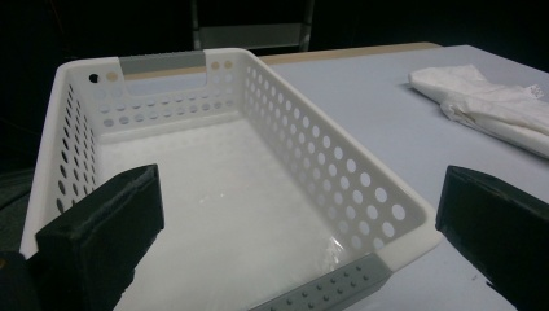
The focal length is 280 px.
The camera's distance to point <330, 162> comes out to 20 centimeters.
Comparing point <174, 60> with point <377, 239>, the nearer to the camera is point <377, 239>.
Between point <448, 125> and point <7, 211>, the object deeper in the scene is point <7, 211>.
